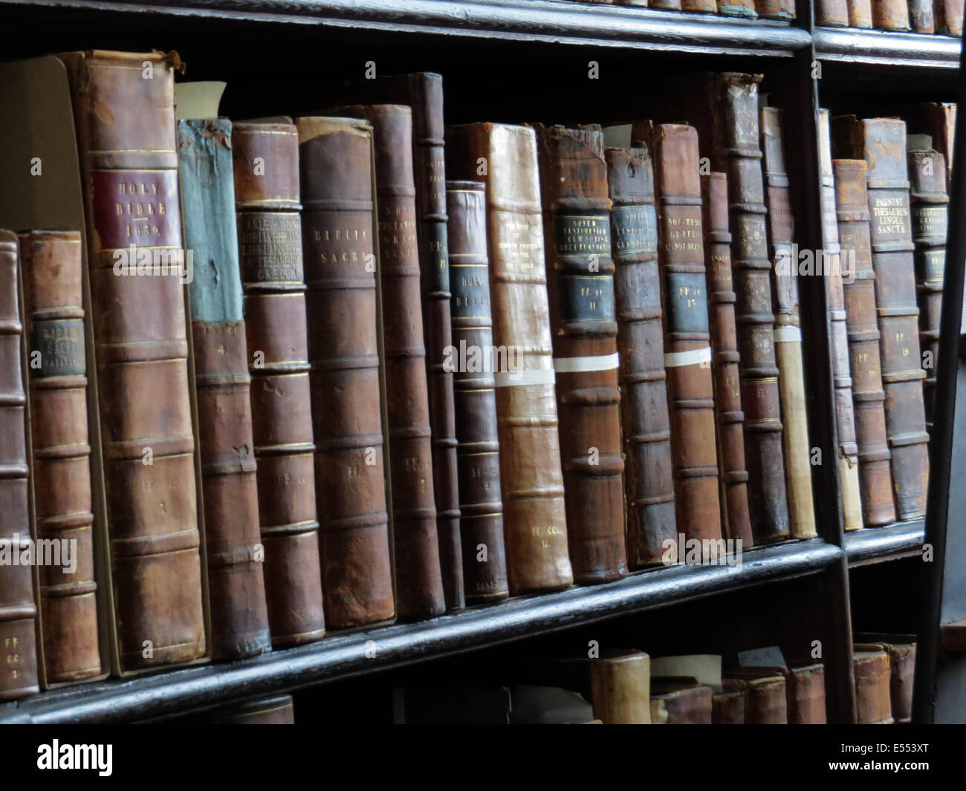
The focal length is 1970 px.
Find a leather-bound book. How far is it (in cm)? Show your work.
Location: (142, 350)
Edge pixels: (118, 56), (161, 659)
Span in the image = √((161 - 118)² + (659 - 56)²) = 605 px
Real span ≈ 37.0 cm
Distance = focal length × real span / span in the image = 1970 × 37.0 / 605 = 120.5 cm
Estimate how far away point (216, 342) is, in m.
1.238
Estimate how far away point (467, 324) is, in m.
1.362
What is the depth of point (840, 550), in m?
1.561
